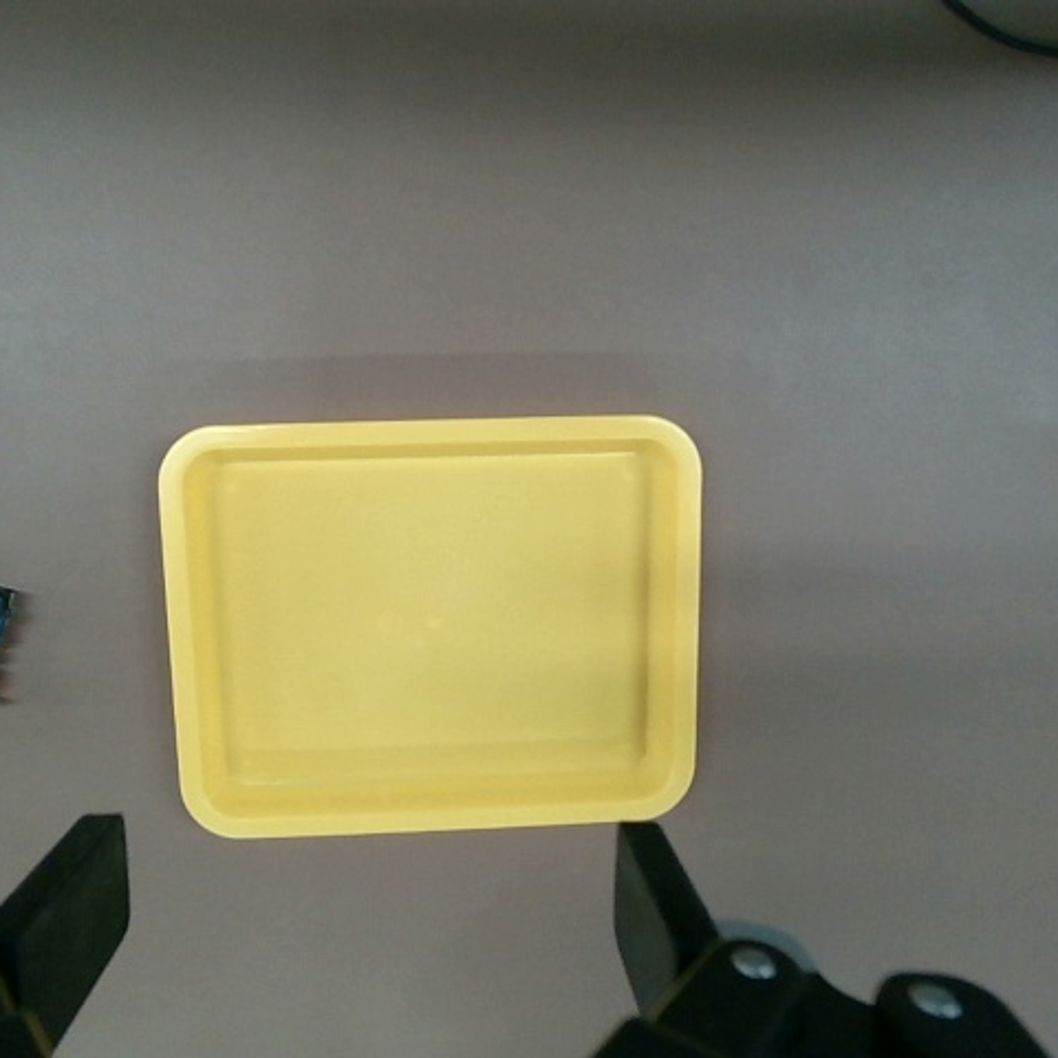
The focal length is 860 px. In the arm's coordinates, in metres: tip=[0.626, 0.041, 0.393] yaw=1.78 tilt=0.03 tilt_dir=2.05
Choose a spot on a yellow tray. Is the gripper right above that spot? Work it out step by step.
Yellow tray: pixel (435, 618)
Spot straight below the gripper: (396, 559)
Offset right in the picture ≈ 0.025 m
Offset up in the picture ≈ -0.040 m
Picture right, in the arm's axes = (cos(yaw), sin(yaw)) = (cos(1.78), sin(1.78)) = (-0.208, 0.978)
Picture up, in the arm's axes = (-sin(yaw), cos(yaw)) = (-0.978, -0.208)
Move = offset right × picture right + offset up × picture up = 0.025 × (-0.208, 0.978) + (-0.040) × (-0.978, -0.208) = (0.034, 0.033) m
Target = tip + move = (0.626, 0.041) + (0.034, 0.033) = (0.660, 0.074) m
Length of the move = √(0.034² + 0.033²) = 0.047 m
Lined up (within 0.02 m)? 0.047 ≥ 0.02, so no
